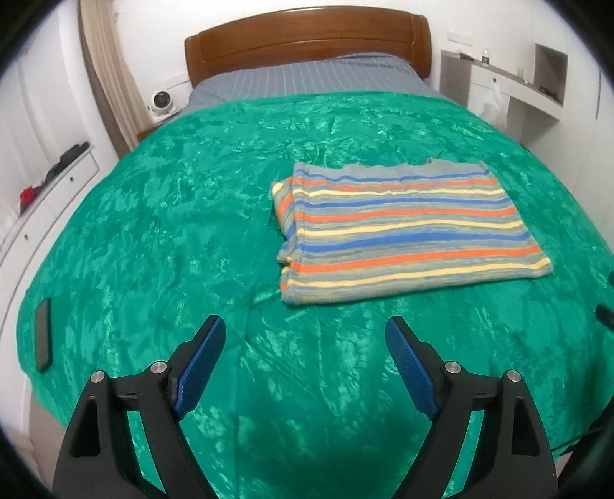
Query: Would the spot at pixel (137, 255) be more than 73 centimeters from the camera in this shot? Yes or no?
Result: no
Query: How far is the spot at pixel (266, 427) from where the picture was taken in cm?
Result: 15.5 centimeters
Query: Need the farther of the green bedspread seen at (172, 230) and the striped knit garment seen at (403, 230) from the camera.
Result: the green bedspread
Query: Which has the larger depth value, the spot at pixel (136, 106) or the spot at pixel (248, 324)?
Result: the spot at pixel (136, 106)
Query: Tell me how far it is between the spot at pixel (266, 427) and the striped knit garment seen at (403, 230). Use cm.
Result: 25.7 centimeters
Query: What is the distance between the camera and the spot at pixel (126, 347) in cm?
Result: 20.5 centimeters
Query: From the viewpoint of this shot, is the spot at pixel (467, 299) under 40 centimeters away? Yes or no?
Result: yes
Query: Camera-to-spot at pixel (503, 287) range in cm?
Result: 20.3 centimeters
